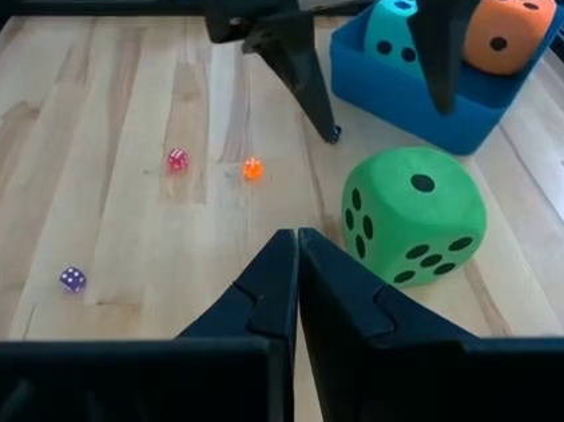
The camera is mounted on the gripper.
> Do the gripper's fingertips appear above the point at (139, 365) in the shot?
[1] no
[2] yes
[2] yes
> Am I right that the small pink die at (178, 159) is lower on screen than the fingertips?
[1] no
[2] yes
[1] no
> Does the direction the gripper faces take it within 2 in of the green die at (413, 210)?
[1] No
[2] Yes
[1] No
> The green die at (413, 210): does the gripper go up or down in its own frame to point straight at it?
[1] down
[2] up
[1] down
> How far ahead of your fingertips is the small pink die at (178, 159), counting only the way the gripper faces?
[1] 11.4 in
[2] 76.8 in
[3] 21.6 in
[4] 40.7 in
[1] 11.4 in
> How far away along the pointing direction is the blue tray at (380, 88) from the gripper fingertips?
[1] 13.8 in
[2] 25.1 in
[1] 13.8 in
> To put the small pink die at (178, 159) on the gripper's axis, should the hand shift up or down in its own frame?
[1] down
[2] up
[1] down
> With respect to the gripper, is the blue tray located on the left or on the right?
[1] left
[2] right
[2] right
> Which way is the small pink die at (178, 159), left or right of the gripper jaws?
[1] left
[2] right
[1] left
